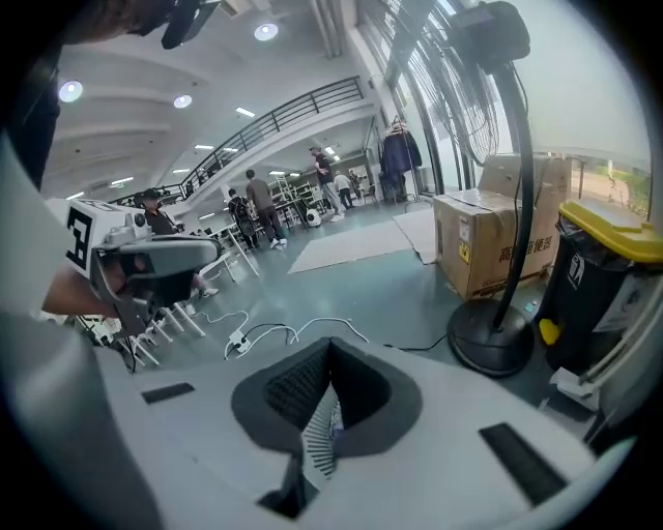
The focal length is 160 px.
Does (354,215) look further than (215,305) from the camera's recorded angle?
Yes

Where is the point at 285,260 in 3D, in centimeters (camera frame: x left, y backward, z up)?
(62.2, -209.9, 0.6)

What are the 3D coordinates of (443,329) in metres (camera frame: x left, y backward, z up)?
(-0.519, -0.588, -0.317)

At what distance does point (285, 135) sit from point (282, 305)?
4.508 meters

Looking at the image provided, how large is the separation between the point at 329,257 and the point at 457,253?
1234mm

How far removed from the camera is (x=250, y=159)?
3926mm

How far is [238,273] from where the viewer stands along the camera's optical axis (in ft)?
7.465

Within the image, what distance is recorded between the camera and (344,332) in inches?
30.53

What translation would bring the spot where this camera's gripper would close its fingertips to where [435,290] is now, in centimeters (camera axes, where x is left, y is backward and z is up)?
(-62.5, -70.3, -12.2)

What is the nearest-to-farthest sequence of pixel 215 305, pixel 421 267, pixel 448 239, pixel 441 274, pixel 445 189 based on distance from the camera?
pixel 448 239 → pixel 441 274 → pixel 421 267 → pixel 215 305 → pixel 445 189

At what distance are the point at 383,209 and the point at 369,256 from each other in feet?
6.436

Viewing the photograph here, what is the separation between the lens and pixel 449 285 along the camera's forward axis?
2.607ft

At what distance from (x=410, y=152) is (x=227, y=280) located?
363.9cm

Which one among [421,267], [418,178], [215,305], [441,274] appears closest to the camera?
[441,274]

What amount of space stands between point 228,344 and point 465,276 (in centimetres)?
148.4

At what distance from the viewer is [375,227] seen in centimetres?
214.1

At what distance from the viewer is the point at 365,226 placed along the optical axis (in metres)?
2.343

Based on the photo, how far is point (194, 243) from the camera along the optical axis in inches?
4.95

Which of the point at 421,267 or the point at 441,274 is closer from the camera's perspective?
the point at 441,274

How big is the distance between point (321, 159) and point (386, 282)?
116.23 inches

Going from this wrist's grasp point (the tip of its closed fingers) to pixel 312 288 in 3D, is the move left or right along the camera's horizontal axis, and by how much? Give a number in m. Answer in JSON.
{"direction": "left", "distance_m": 0.143}

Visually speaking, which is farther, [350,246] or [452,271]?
[350,246]

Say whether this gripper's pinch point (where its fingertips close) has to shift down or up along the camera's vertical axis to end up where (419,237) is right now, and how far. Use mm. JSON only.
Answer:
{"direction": "up", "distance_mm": 283}

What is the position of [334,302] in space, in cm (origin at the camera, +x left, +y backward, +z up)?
(-2.4, -102.8, -28.4)

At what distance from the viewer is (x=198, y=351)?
89.3 centimetres

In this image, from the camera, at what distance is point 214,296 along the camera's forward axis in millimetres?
1765

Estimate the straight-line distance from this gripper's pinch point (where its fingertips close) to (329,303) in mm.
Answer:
952
